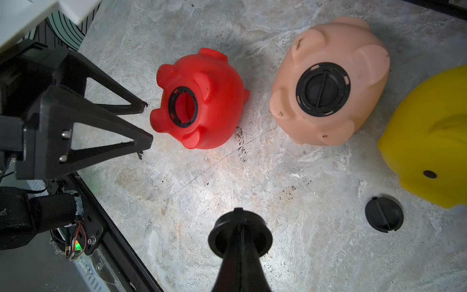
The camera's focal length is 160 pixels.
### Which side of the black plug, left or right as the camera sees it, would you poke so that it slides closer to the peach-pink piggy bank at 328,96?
left

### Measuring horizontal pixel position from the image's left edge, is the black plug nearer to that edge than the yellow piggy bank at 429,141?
yes

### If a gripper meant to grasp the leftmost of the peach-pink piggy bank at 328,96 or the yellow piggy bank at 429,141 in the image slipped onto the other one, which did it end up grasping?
the yellow piggy bank

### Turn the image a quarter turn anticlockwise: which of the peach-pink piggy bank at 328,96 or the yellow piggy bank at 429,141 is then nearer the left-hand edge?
the peach-pink piggy bank

